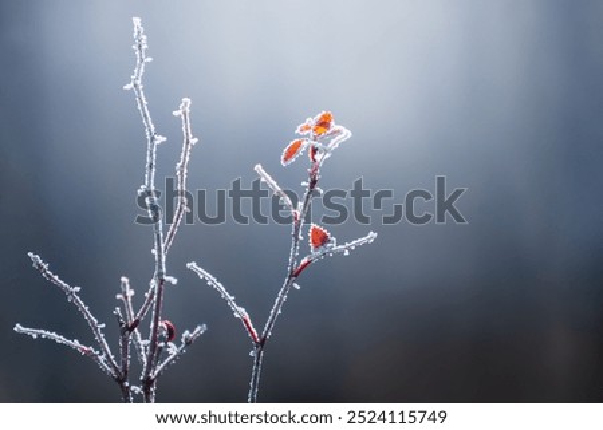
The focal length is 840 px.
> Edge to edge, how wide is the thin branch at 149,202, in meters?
Around 0.004 meters across.
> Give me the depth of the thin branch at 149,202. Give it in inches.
The camera is 11.0 inches from the thin branch at 149,202.
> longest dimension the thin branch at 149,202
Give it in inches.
Best guess, 5.1 inches.
